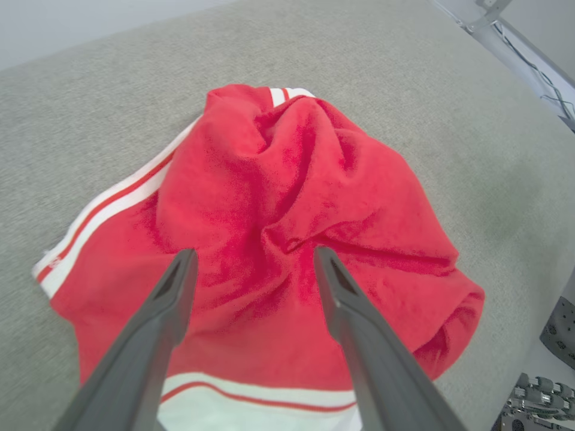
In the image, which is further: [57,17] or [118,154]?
[57,17]

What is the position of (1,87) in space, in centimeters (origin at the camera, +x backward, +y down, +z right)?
(-20.8, -10.5, -23.4)

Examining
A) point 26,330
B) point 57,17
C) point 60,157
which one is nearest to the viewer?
point 26,330

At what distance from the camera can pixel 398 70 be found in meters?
0.350

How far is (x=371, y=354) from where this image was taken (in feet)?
0.220

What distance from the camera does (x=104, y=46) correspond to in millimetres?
253

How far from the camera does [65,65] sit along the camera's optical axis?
232mm

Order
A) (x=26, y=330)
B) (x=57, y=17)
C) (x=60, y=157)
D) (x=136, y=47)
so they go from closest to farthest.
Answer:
(x=26, y=330), (x=60, y=157), (x=136, y=47), (x=57, y=17)

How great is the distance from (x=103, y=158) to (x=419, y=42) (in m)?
0.417

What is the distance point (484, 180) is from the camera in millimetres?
318

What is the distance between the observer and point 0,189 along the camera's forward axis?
0.570ft

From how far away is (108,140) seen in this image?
0.208 m

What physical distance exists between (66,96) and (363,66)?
29.9 centimetres

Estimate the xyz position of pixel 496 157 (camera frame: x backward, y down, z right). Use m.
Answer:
(-0.339, -0.064, 0.231)

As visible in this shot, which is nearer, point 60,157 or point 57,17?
point 60,157

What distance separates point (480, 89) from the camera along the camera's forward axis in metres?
0.391

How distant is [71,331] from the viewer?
154mm

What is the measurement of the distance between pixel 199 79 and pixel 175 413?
25.2cm

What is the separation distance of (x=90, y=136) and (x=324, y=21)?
30.7 cm

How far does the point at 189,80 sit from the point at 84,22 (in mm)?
264

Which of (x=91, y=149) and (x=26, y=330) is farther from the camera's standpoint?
(x=91, y=149)

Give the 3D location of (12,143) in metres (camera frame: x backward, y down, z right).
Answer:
(-0.189, -0.053, -0.200)

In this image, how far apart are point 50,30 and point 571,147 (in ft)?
2.297
